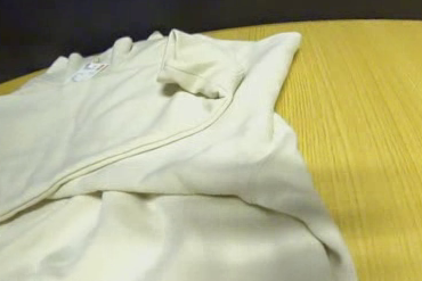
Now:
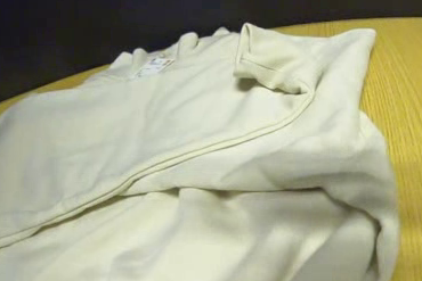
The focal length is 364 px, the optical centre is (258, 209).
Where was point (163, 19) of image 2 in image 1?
[100, 25]
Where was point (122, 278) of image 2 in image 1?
[49, 277]
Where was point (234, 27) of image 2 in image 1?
[165, 32]
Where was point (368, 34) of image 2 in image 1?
[293, 38]
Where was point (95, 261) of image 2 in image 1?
[29, 261]
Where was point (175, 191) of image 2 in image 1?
[98, 194]
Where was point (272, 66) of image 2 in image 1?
[194, 71]
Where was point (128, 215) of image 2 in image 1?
[55, 218]
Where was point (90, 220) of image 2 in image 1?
[21, 223]
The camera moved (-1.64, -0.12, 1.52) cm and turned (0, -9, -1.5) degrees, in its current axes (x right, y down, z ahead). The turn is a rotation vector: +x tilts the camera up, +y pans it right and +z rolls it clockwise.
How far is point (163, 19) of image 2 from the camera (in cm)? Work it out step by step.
Same point in image 1: (100, 25)
Lens distortion: too large to triangulate
Depth ≈ 41.7 cm
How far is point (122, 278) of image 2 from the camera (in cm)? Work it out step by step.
Same point in image 1: (49, 277)
Lens distortion: too large to triangulate
Depth ≈ 19.9 cm
